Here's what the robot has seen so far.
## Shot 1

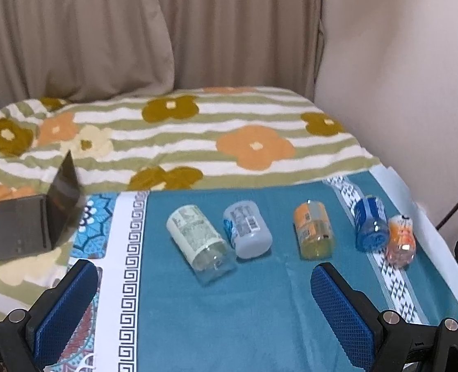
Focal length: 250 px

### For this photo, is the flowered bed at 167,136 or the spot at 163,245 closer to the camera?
the spot at 163,245

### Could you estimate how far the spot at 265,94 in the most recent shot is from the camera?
about 1312 millimeters

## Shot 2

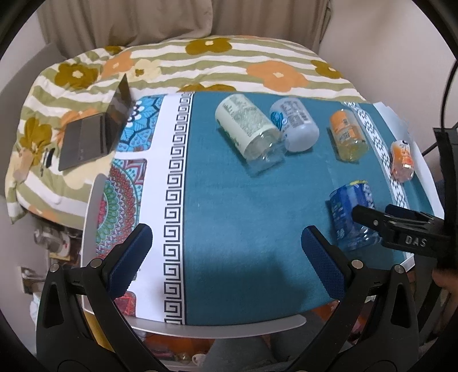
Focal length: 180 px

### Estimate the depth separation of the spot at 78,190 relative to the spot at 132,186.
about 201 millimeters

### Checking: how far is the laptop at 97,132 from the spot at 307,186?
about 715 millimeters

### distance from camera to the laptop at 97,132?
about 538 millimeters

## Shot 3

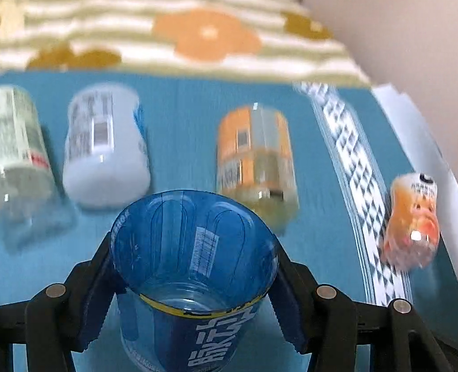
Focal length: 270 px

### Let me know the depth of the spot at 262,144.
about 185 millimeters

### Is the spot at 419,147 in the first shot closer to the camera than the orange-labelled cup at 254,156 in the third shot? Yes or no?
no

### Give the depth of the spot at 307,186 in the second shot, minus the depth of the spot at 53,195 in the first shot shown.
-473 millimeters

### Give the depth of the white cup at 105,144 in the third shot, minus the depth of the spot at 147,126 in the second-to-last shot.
-140 millimeters

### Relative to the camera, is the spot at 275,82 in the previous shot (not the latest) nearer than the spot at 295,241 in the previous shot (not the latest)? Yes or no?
no

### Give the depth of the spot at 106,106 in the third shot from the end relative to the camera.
about 1103 millimeters

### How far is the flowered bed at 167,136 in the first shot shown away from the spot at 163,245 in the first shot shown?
about 649 millimeters

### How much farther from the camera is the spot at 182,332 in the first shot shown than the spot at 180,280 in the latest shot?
164 millimeters

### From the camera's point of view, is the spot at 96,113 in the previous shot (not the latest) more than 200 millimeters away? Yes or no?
yes

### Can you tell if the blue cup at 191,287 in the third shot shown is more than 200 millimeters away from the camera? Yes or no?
no

